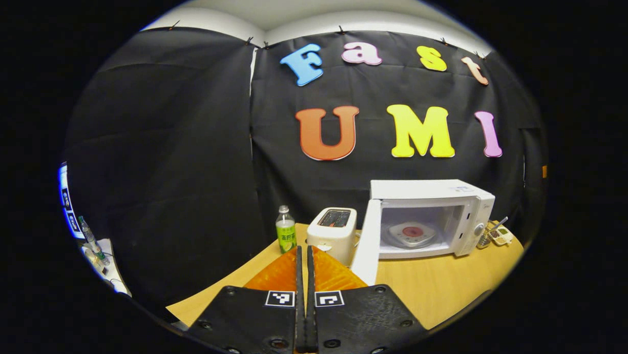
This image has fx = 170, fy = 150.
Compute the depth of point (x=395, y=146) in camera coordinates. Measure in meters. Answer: 0.663 meters.
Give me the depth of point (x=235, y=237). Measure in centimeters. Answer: 70.3 centimeters.
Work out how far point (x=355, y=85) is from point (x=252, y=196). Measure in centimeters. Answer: 81.0 centimeters.
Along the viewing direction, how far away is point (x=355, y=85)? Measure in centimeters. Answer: 67.4 centimeters.
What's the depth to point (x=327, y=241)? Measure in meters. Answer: 0.367 meters.
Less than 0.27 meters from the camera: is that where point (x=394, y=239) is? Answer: No.
